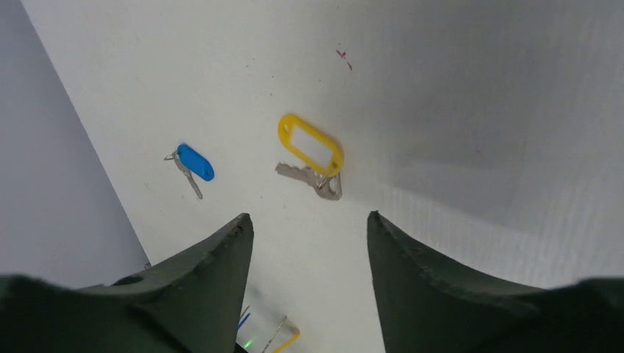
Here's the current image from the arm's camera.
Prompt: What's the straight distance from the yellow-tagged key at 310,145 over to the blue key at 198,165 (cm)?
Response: They're about 14.1 cm apart.

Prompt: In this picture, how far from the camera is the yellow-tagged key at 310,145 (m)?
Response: Its depth is about 0.190 m.

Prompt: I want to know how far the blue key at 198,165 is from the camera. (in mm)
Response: The depth is 286 mm.

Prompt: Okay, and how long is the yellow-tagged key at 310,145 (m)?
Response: 0.048 m, roughly.

